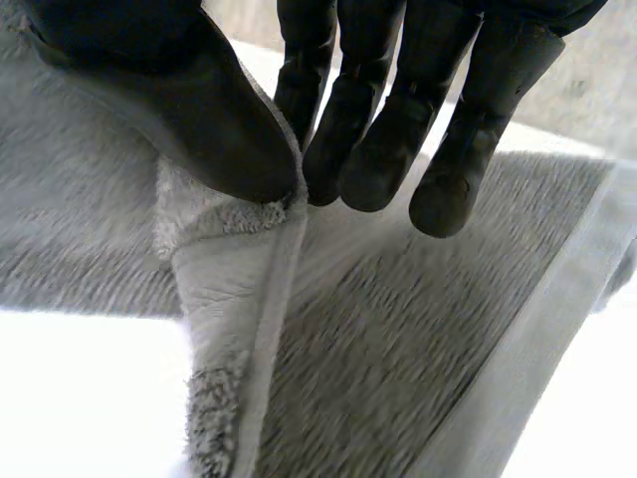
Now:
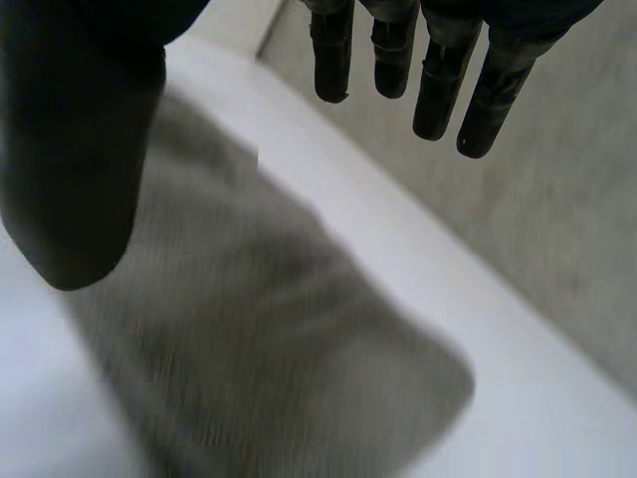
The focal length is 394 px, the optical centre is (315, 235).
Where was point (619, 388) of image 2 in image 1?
out of view
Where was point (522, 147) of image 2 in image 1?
out of view
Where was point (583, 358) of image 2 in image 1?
[614, 153]
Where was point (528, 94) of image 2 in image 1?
out of view
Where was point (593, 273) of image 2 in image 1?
[593, 69]
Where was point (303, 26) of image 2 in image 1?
out of view
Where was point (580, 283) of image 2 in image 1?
[584, 85]
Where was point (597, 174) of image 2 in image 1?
out of view
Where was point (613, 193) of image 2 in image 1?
out of view
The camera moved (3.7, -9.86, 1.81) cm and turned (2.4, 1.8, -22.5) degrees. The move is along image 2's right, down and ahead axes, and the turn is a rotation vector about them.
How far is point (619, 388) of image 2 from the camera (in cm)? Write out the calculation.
Same point in image 1: out of view, so can't triangulate
Depth: about 53.5 cm
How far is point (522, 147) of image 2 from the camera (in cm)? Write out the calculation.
Same point in image 1: out of view, so can't triangulate
Depth: about 58.9 cm
